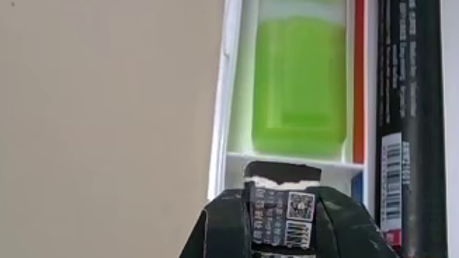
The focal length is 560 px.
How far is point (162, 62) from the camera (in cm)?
16.1
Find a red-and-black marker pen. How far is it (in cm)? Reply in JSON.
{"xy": [410, 180], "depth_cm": 14.0}
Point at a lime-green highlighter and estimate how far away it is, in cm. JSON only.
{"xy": [302, 32], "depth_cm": 15.2}
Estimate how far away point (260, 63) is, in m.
0.15
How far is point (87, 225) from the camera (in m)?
0.15
